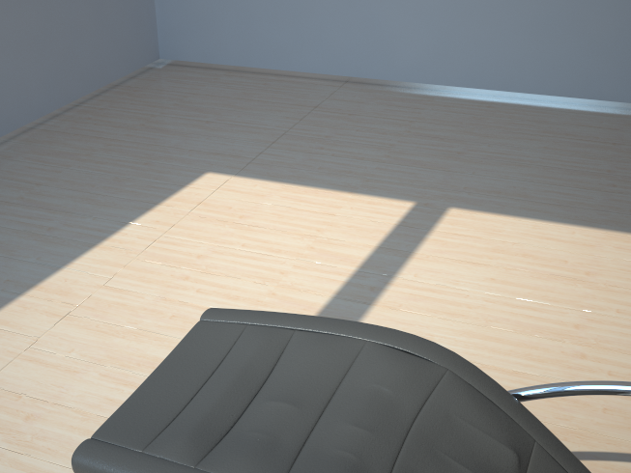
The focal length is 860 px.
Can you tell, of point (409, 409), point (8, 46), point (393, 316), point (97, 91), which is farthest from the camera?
point (97, 91)

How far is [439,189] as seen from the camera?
15.0ft

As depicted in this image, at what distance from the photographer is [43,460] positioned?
2.73m

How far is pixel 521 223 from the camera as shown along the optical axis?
420cm

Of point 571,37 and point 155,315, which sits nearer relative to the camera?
point 155,315

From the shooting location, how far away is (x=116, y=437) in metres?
1.78

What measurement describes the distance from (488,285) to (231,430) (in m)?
2.08

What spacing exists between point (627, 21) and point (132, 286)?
3664 millimetres

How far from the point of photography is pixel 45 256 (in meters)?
3.95

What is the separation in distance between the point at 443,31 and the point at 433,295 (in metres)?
2.89

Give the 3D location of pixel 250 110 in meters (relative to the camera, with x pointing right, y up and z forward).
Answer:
(-0.44, 0.86, 5.79)

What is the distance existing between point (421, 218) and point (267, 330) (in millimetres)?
2272

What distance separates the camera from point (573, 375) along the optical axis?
10.2 ft

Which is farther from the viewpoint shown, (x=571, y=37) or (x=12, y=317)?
(x=571, y=37)

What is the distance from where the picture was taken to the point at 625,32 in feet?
18.1

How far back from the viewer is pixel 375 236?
13.4ft

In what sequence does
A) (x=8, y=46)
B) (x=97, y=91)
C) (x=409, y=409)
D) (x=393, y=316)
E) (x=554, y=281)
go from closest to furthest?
(x=409, y=409), (x=393, y=316), (x=554, y=281), (x=8, y=46), (x=97, y=91)

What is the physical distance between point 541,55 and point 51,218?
3.40m

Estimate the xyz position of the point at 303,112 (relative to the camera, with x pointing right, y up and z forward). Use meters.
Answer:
(-0.08, 0.84, 5.74)

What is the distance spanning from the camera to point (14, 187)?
4.66 meters

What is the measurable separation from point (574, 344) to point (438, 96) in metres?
3.07

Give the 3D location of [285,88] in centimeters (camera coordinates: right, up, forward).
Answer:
(-22, 109, 623)

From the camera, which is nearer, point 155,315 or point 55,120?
point 155,315
